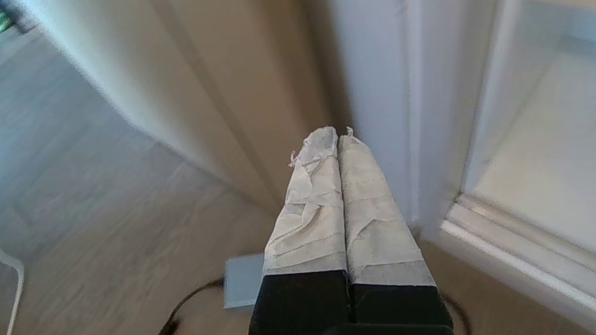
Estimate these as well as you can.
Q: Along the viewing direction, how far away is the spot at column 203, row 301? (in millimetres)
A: 855
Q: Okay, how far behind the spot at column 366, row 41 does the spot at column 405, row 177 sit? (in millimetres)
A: 195
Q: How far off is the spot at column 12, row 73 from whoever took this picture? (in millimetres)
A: 1558
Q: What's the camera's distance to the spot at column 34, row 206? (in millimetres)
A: 1126
